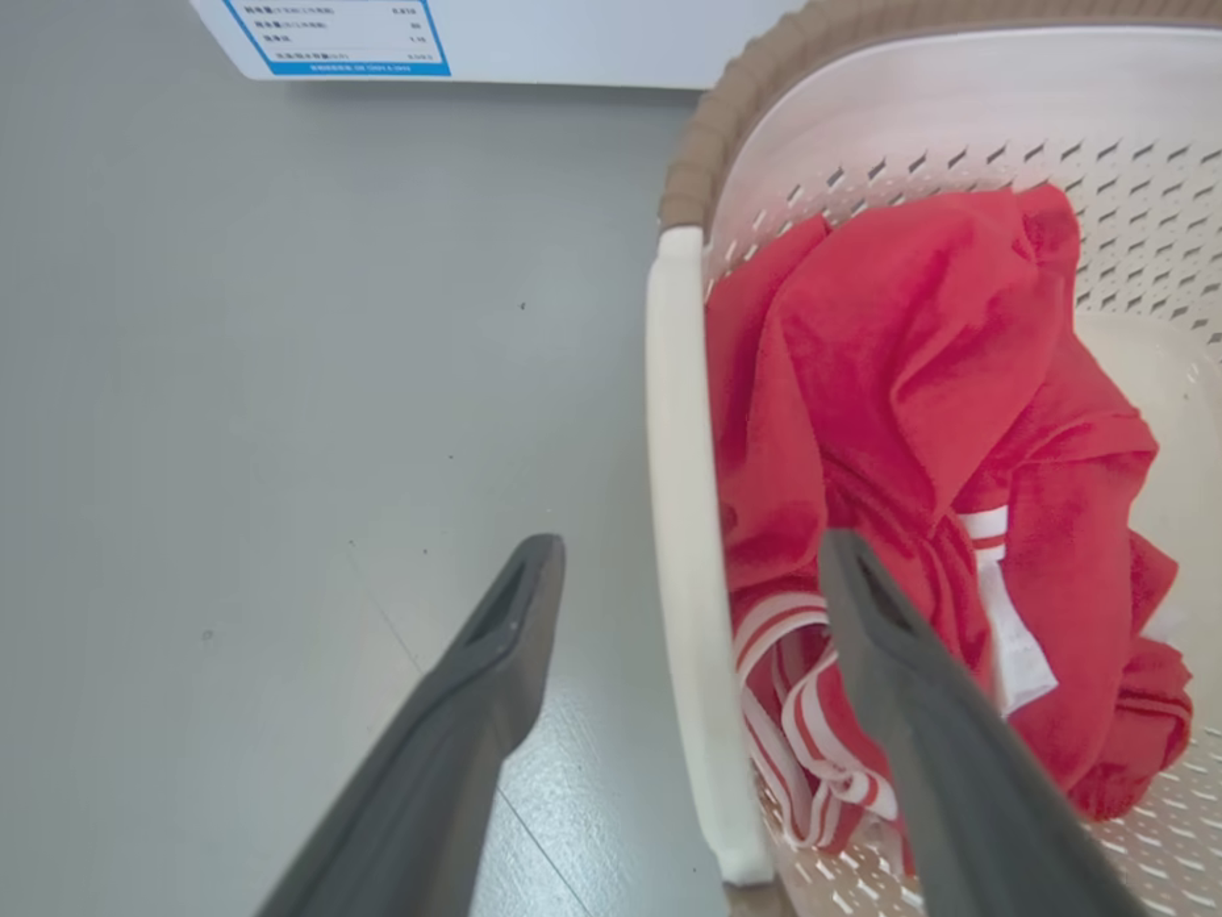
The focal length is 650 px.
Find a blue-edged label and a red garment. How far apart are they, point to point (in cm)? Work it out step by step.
Blue-edged label: pixel (321, 37), depth ≈ 20.8 cm
Red garment: pixel (924, 419), depth ≈ 16.4 cm
Offset in the image plane ≈ 22.3 cm
Depth offset = 20.8 - 16.4 = 4.4 cm
Distance = √(offset in the image plane² + depth offset²) = √(22.3² + 4.4²) = 22.7 cm
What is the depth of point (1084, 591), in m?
0.177
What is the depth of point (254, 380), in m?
0.258
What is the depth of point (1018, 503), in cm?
18.4
